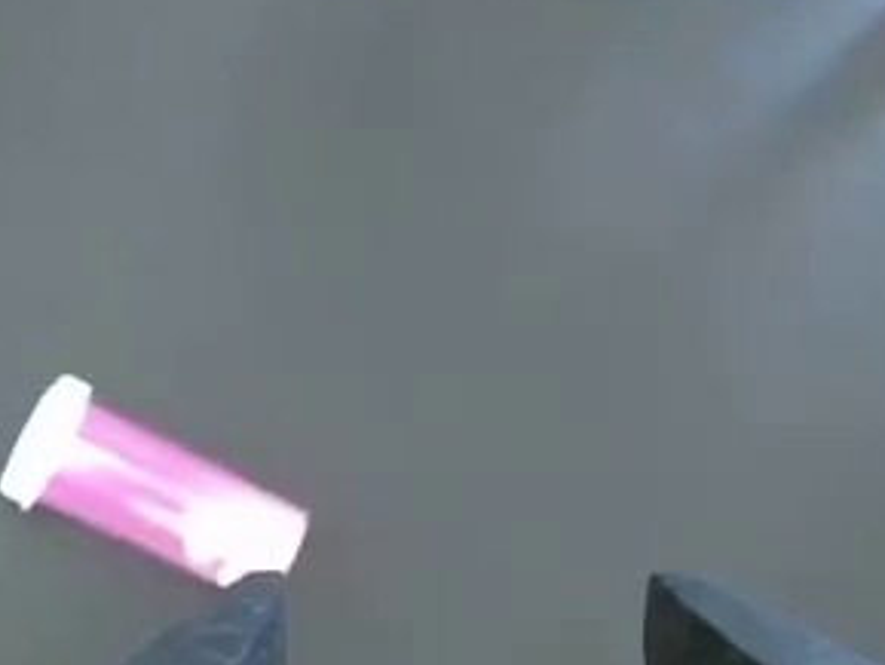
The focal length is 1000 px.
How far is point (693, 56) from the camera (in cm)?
28.6
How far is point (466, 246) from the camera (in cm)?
25.9
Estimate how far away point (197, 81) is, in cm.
24.7
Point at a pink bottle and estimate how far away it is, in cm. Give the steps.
Pixel: (96, 467)
Edges: (26, 429), (276, 572)
Apparent size = sqrt((276 - 26)^2 + (572 - 429)^2) = 288 px
Physical size ≈ 6.1 cm
Depth = focal length * physical size / apparent size = 1000 * 6.1 / 288 = 21.2 cm
